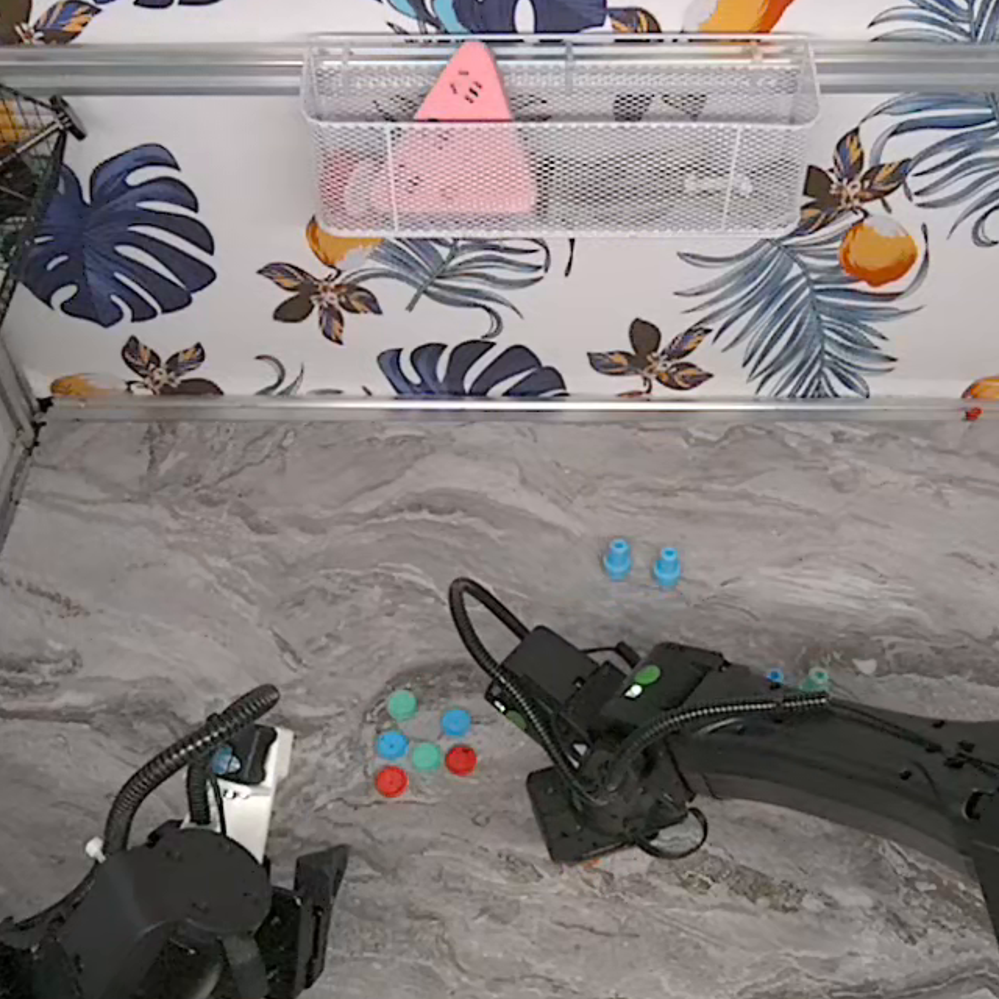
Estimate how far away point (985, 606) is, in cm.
109.2
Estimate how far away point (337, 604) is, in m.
1.082
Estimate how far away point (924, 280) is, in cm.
115.4
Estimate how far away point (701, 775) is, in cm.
63.2
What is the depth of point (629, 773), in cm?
64.9
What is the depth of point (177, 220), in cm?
109.6
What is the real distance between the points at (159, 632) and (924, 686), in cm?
69.2
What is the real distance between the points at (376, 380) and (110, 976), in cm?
87.6
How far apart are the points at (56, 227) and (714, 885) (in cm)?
83.9
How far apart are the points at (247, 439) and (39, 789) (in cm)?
41.8
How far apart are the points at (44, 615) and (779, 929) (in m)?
0.703
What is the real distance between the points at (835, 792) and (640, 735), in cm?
10.7
